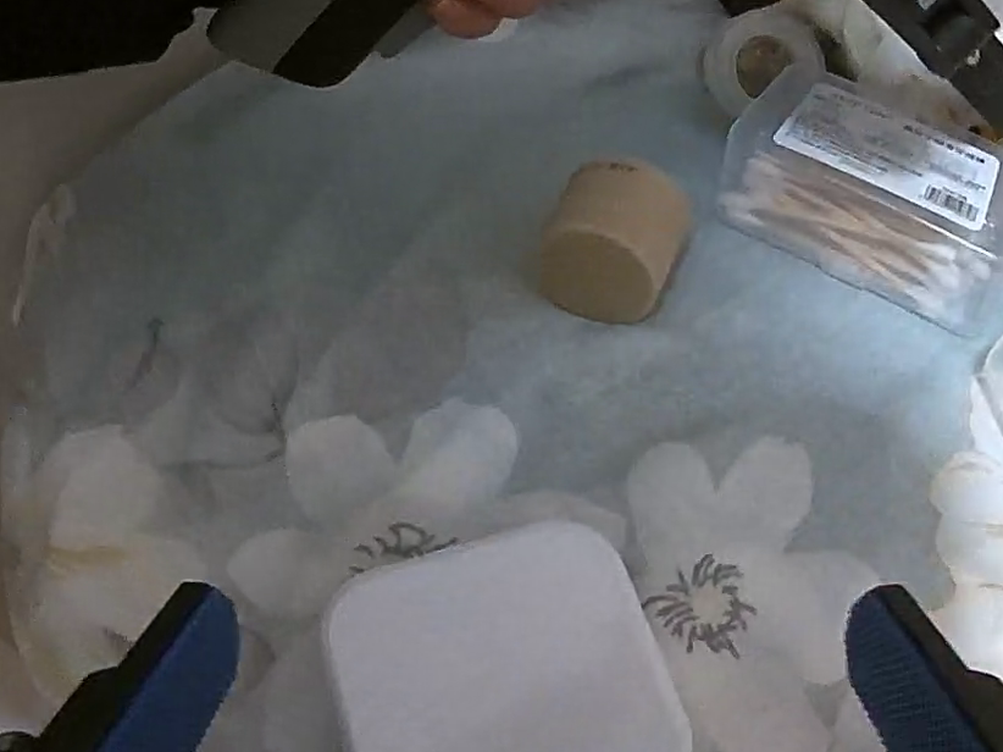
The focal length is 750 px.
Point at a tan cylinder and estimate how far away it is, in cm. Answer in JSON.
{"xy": [621, 222], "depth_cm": 16.4}
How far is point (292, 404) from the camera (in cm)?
16.2
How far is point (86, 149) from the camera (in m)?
0.23
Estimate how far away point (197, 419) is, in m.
0.16
